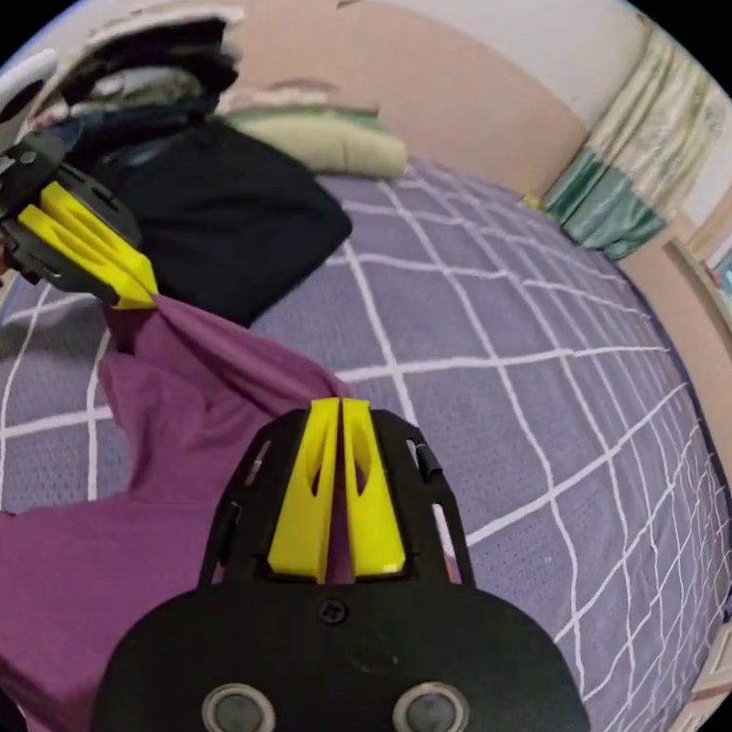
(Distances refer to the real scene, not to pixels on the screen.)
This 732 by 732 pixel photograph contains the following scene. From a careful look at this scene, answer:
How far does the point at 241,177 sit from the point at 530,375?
50.2 centimetres

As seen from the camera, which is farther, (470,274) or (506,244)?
(506,244)

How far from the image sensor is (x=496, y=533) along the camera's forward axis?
0.24 m

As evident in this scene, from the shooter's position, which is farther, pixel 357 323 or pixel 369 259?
pixel 369 259

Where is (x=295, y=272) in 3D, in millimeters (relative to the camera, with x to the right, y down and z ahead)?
(-84, -116, 316)

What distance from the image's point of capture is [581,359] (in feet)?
1.50

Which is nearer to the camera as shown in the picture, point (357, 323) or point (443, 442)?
point (443, 442)

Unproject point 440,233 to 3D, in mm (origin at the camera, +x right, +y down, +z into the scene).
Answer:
(158, -282, 538)

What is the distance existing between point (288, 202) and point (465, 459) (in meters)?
0.39

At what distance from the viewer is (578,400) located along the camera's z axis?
389mm

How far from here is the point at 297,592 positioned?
4.1 cm

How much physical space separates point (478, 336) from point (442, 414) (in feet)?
0.50

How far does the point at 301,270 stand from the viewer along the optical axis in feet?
1.06

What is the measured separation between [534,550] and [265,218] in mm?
524

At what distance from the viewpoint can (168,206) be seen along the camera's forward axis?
0.26 meters

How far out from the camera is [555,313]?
51.3 cm

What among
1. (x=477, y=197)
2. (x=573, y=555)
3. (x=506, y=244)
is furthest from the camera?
(x=477, y=197)

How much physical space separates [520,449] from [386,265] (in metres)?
0.33

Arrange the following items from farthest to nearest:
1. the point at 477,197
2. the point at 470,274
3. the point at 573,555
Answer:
the point at 477,197
the point at 470,274
the point at 573,555

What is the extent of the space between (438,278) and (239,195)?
1.056 ft

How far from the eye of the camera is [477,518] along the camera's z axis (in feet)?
0.80

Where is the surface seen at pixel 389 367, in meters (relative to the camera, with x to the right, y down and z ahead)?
(0.027, 0.001, 0.311)

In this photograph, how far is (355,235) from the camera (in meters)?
0.45
